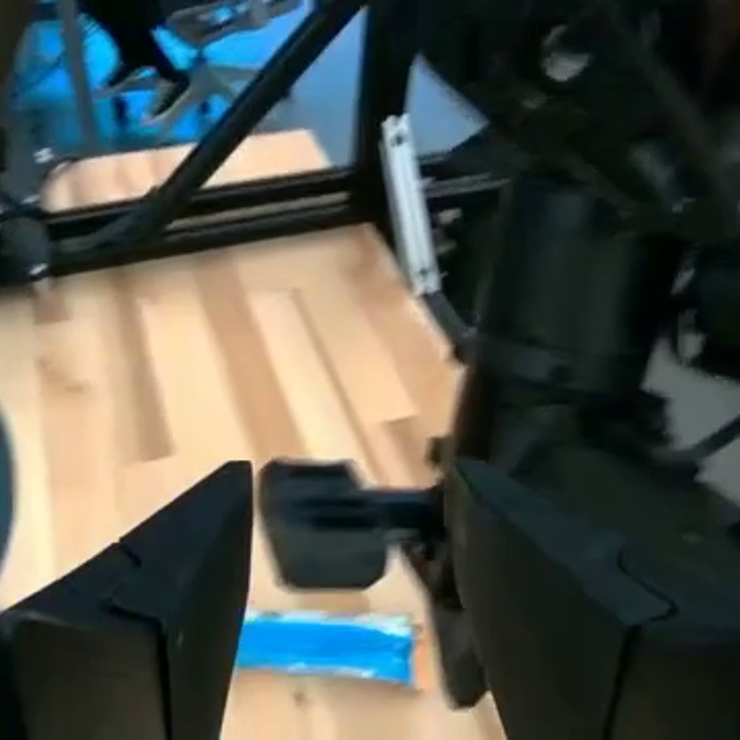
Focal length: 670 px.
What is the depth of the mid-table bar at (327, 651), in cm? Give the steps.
Physical size: about 3.1 cm
Edge pixels: (325, 674), (332, 615)
Size in pixels = sqrt((332 - 325)^2 + (674 - 615)^2) = 59 px
Distance = focal length * physical size / size in pixels = 670 * 3.1 / 59 = 35.2 cm
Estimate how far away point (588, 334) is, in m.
0.194
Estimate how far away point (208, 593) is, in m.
0.073
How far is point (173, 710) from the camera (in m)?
0.062
